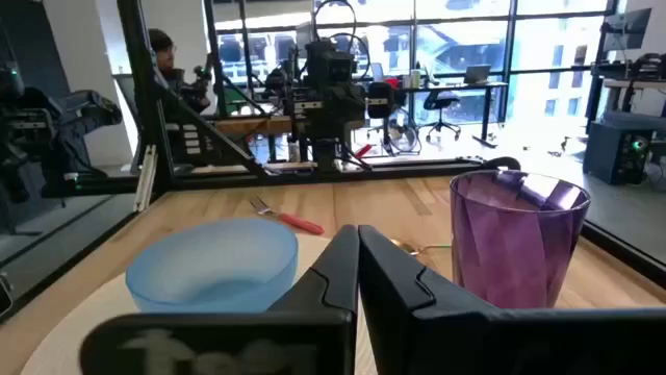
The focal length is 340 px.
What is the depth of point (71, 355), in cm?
31.6
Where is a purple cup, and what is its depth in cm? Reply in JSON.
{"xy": [505, 220], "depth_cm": 20.0}
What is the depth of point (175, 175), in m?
0.77
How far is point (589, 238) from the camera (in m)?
0.47
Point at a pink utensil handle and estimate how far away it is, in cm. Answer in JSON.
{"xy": [315, 230], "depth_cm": 53.6}
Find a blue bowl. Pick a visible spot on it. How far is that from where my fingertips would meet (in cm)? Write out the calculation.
Where the fingertips would meet: pixel (363, 243), depth ≈ 10.9 cm
Blue bowl: pixel (219, 269), depth ≈ 41.8 cm
Ahead = object depth − fingertip depth = 41.8 − 10.9 = 30.9 cm
Right of the fingertips ≈ -14.9 cm
Down from the fingertips ≈ 8.5 cm
Total distance = √(ahead² + right² + down²) = √(30.9² + (-14.9)² + 8.5²) = 35.3 cm
